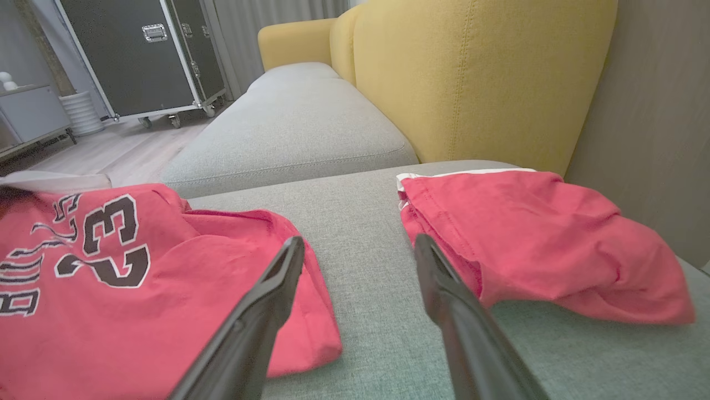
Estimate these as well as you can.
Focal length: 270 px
the point at (336,14) distance from viewpoint	9.8 feet
deeper object, the point at (250,19) vs the point at (273,71)	the point at (250,19)
depth at the point at (420,114)	1.9 feet
extra camera distance the point at (502,102) compared to the point at (587,283)	1.1 feet
the point at (241,55) distance from the point at (420,114)	10.8 feet
the point at (241,55) distance to camera	10.0 feet
the point at (273,71)–the point at (502,102) distance	6.4 feet
